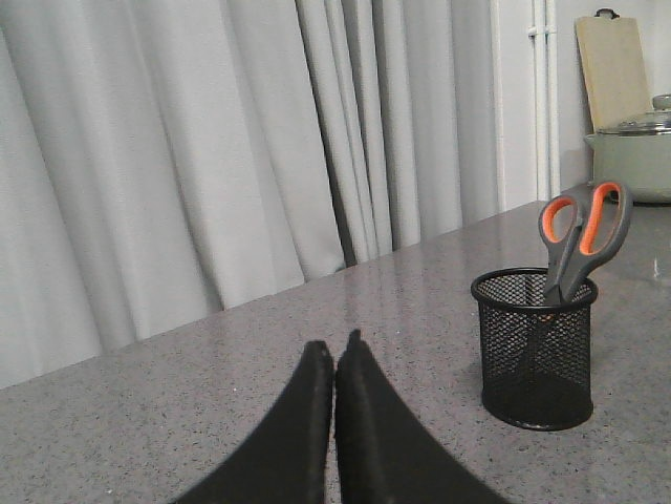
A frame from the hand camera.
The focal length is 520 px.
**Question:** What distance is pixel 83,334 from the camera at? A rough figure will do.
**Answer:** 22 inches

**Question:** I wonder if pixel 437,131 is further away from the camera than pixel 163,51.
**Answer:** Yes

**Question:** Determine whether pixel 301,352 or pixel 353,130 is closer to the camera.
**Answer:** Pixel 301,352

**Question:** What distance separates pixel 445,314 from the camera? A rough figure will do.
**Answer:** 23 inches

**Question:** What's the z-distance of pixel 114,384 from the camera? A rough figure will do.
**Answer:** 20 inches

